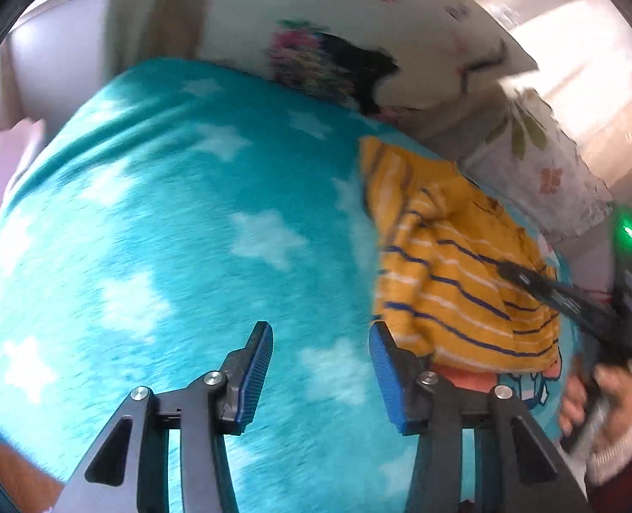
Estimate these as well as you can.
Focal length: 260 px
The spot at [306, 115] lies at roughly 0.294 m from the camera.
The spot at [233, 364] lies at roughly 0.081 m from the camera.
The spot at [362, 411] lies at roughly 0.169 m from the camera.
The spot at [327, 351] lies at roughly 0.181 m from the camera.
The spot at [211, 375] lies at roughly 0.073 m from the camera.
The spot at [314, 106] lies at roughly 0.310 m from the camera.
